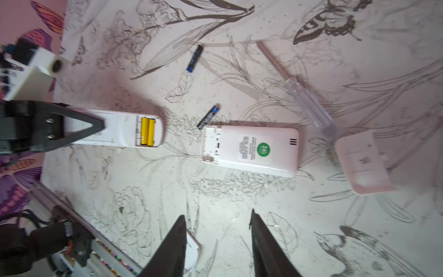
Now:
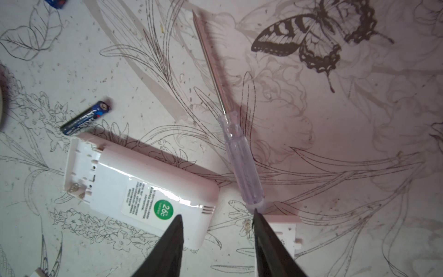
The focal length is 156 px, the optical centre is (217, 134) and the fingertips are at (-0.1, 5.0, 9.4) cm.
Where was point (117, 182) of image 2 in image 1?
[232, 141]
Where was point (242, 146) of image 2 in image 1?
[306, 94]
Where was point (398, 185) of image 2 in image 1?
out of view
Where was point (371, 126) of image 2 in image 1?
[405, 46]
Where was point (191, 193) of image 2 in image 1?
[279, 133]
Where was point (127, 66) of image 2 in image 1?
[225, 83]
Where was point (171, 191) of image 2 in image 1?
[265, 135]
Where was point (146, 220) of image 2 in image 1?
[253, 160]
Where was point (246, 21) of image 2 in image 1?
[286, 33]
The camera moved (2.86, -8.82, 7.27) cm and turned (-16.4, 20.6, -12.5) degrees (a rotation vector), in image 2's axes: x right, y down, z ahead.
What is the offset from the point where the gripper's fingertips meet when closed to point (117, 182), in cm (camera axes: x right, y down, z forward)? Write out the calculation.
Match in image 1: (232, 141)
Lens distortion: small
With the camera's turn undone = (232, 141) rotated by (16.4, -20.6, 12.5) degrees = (178, 92)
Shift in y = 92 - 182 = -90 px
Pixels from centre = 92 - 134 = -42 px
Depth = (focal length · move down - pixels from centre · move ahead) / shift = (156 · (-8.82) - (-42) · 7.27) / (-90) = (-1375.92 - (-305.34)) / (-90) = -1070.58 / (-90) = 11.9 cm
Right of the camera ≈ -7.6 cm
Down from the camera ≈ 3.4 cm
Offset = (right, down, depth) - fingertips = (-7.6, 3.4, 11.9) - (-0.1, 5.0, 9.4) = (-7.5, -1.6, 2.5) cm
Between the fingers? no
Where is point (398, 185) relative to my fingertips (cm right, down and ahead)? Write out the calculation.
Match in image 1: out of view, so can't triangulate
Depth ≈ 11.7 cm
Right of the camera ≈ 13.6 cm
Down from the camera ≈ 3.6 cm
Offset = (right, down, depth) - fingertips = (13.6, 3.6, 11.7) - (-0.1, 5.0, 9.4) = (13.7, -1.4, 2.3) cm
Between the fingers? no
